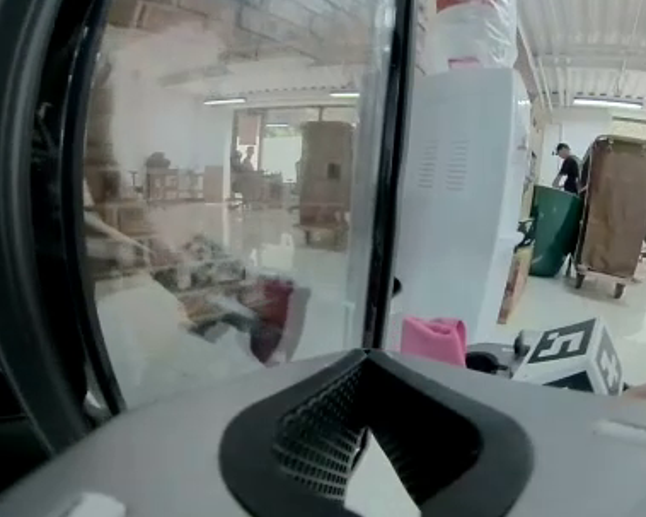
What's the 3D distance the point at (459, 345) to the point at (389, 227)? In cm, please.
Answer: 18.4
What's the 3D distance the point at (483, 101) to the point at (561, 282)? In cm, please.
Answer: 183.3
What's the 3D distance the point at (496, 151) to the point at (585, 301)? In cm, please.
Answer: 154.1
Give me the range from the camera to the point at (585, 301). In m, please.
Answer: 1.117
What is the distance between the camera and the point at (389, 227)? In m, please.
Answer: 0.345
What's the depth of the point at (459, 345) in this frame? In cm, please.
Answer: 21.7
